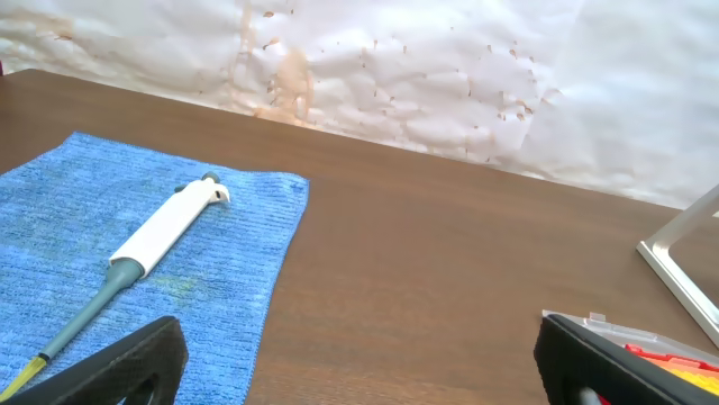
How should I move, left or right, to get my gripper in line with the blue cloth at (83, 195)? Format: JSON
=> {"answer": "left"}
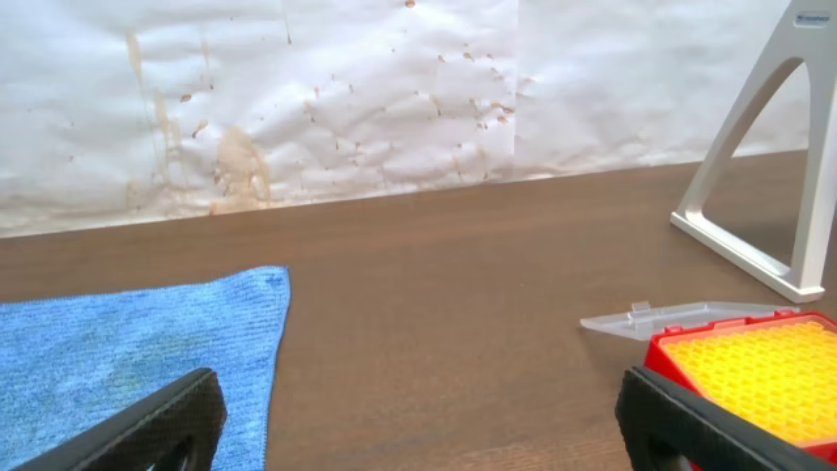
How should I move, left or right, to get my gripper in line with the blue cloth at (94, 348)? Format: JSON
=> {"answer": "left"}
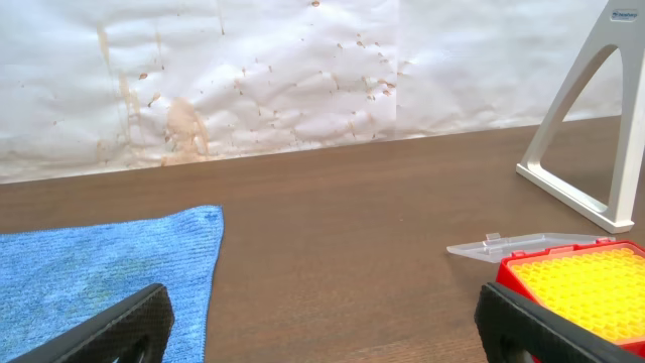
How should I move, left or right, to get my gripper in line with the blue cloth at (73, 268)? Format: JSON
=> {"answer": "left"}
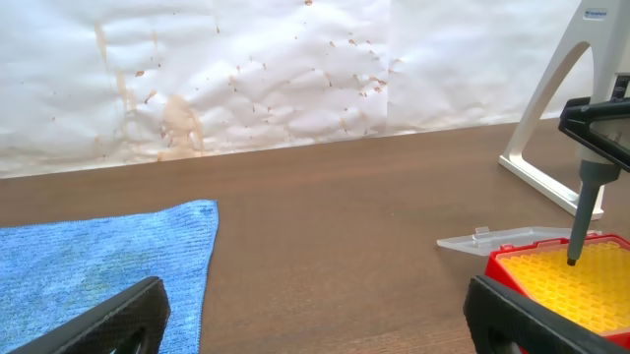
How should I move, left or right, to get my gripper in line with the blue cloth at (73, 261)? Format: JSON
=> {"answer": "left"}
